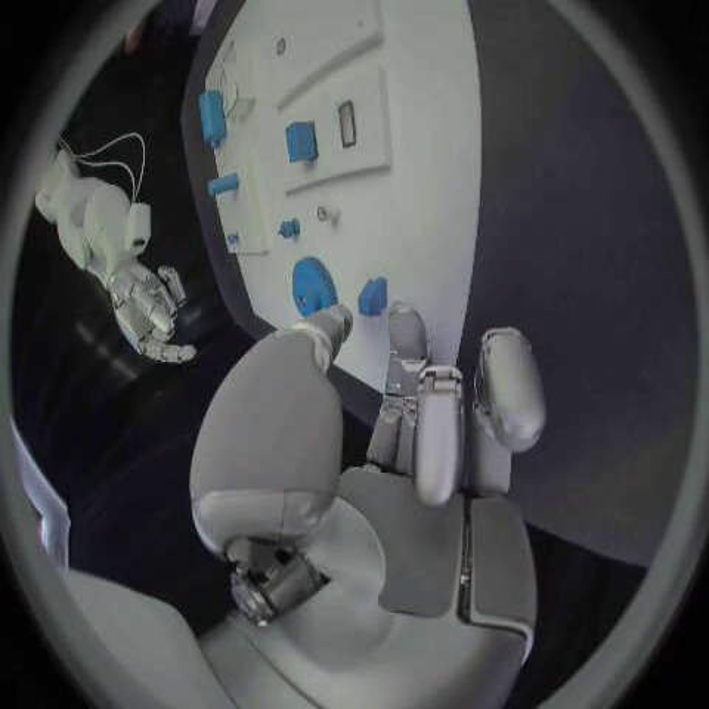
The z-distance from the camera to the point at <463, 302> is 4.5 inches.
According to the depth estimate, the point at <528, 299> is 3.4 inches from the camera.
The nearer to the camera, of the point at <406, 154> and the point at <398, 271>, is the point at <406, 154>.
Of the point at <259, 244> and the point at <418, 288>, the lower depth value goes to the point at <418, 288>.
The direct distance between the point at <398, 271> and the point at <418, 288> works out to 0.7 inches.
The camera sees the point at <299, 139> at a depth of 4.1 inches.
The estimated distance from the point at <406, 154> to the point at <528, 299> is 3.8 inches.
